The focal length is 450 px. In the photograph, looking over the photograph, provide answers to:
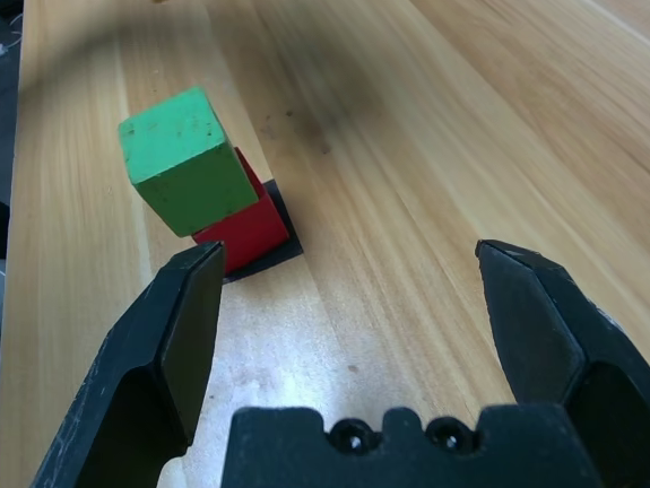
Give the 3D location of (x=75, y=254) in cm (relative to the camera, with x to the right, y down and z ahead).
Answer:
(-14.9, 0.6, 25.8)

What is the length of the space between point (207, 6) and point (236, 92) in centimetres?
12.6

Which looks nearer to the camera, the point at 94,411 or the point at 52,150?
the point at 94,411

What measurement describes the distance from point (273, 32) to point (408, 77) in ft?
0.403

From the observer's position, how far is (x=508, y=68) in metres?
0.272

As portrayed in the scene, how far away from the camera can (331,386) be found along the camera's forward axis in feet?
0.636

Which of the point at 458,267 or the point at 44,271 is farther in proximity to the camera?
the point at 44,271

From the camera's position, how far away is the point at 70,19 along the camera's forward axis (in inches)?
16.04

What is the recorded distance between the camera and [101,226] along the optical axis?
266mm

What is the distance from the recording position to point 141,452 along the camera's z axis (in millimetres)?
80

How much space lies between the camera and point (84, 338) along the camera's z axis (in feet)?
0.746

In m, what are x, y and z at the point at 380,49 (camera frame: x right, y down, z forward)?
(0.038, -0.134, 0.305)

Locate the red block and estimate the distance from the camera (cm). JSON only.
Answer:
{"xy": [245, 220], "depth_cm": 21.2}

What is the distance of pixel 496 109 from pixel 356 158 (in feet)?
0.279

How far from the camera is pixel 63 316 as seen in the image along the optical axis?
23.6 cm

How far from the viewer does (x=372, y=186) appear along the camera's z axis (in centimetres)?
24.6

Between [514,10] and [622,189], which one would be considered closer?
[622,189]
